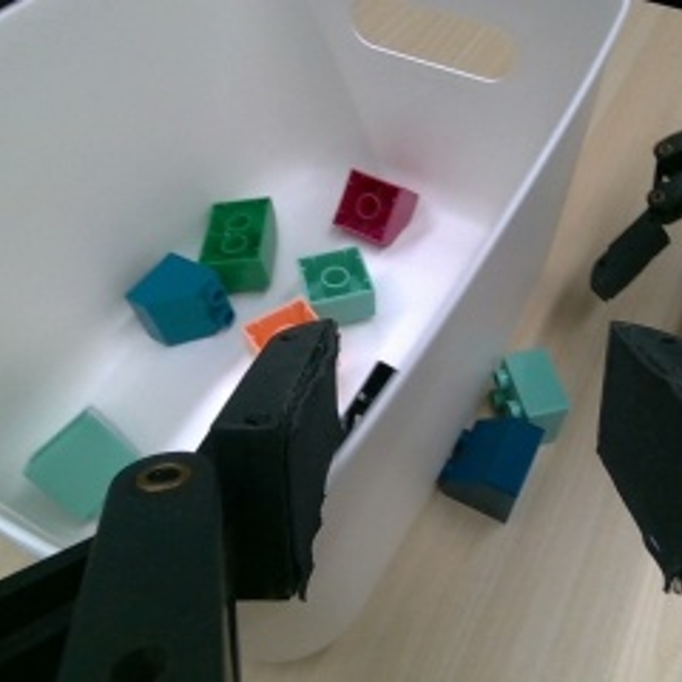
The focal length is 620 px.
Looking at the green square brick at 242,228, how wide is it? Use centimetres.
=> 3.6
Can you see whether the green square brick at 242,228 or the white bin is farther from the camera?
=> green square brick
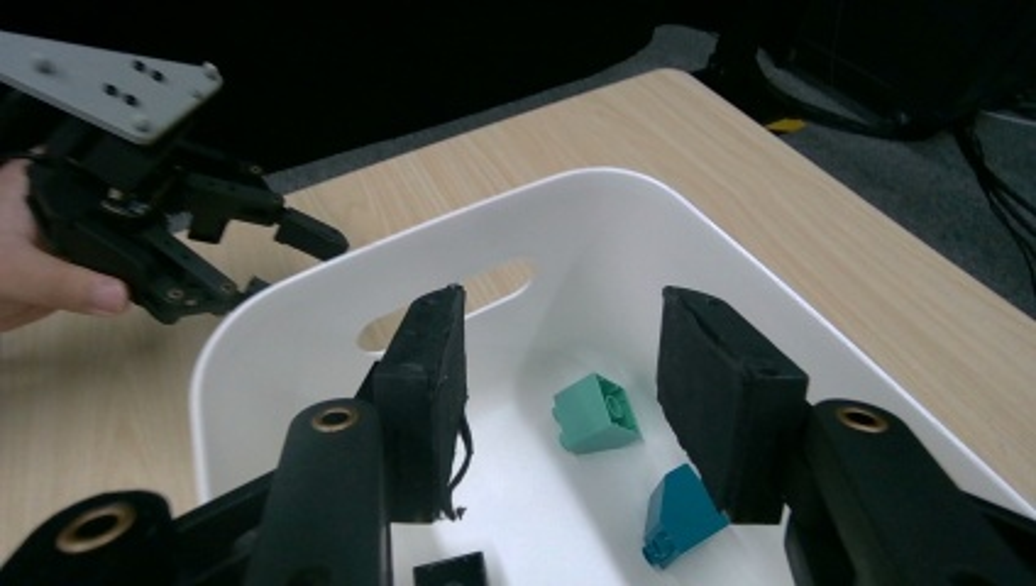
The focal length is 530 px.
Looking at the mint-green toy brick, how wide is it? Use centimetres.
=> 3.9
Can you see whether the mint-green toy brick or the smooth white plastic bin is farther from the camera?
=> mint-green toy brick
